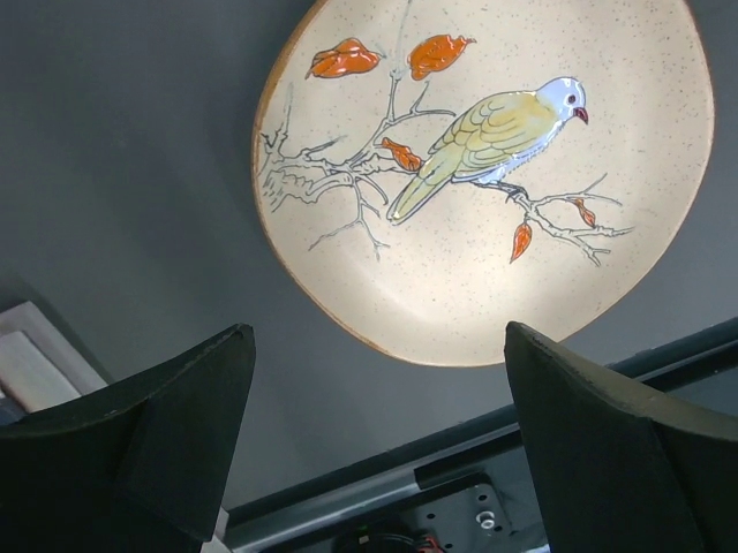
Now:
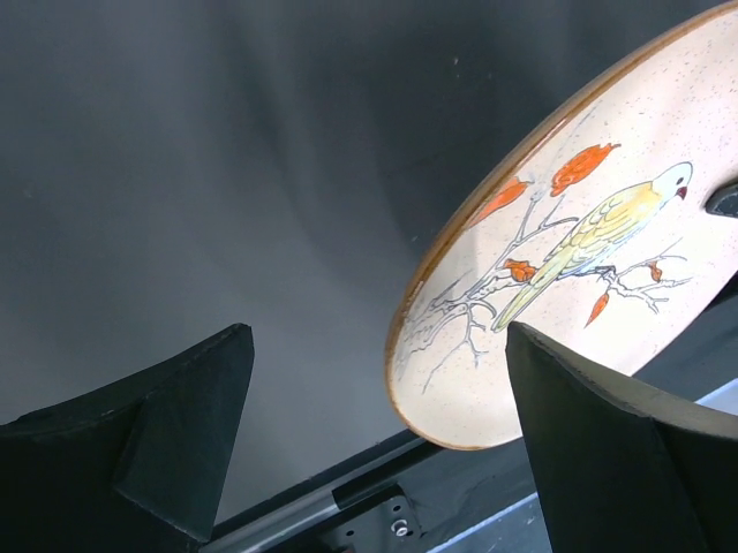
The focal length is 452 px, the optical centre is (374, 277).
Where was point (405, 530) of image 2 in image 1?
[491, 523]
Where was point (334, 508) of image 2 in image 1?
[415, 487]
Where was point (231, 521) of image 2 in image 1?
[312, 483]
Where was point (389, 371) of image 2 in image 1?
moved
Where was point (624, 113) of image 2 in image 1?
moved
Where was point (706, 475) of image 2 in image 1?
on the gripper
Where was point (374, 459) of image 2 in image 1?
[458, 441]
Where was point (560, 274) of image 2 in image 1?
moved
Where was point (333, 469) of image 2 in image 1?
[414, 446]
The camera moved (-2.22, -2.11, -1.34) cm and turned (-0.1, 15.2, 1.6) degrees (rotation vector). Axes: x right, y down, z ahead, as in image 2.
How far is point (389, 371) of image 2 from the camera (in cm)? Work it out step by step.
Same point in image 1: it moved, so can't triangulate
Depth by eye ≈ 15.5 cm
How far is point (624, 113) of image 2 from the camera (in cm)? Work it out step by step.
Same point in image 1: it moved, so can't triangulate
Depth by eye ≈ 14.4 cm
